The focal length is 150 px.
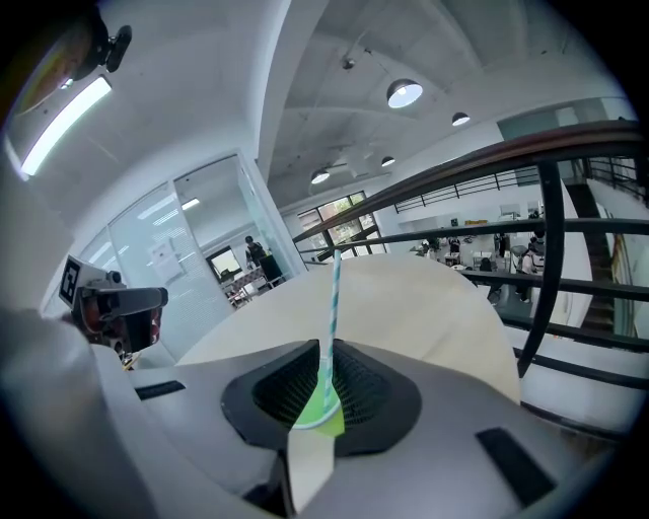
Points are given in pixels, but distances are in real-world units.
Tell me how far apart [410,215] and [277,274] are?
20.474 ft

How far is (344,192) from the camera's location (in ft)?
17.724

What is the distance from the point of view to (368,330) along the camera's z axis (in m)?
0.260

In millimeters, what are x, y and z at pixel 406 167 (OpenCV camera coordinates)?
(3201, -3705, 5064)

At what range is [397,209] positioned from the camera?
258.88 inches

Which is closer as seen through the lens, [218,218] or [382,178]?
[218,218]

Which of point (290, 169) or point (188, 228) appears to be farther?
point (290, 169)

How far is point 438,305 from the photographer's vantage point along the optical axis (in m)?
0.227

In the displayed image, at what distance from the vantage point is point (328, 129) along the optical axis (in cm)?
308.2

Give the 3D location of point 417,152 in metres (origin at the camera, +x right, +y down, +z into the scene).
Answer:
(3.361, -3.976, 4.368)

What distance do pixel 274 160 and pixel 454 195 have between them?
19.207 feet

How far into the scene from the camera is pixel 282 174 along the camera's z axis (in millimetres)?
4065

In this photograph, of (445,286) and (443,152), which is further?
(443,152)

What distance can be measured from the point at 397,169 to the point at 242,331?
7.185m

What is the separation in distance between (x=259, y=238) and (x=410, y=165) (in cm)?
601.8

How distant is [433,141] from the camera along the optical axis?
3635 millimetres

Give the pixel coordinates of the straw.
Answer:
[335,303]

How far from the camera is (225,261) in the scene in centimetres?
386.1
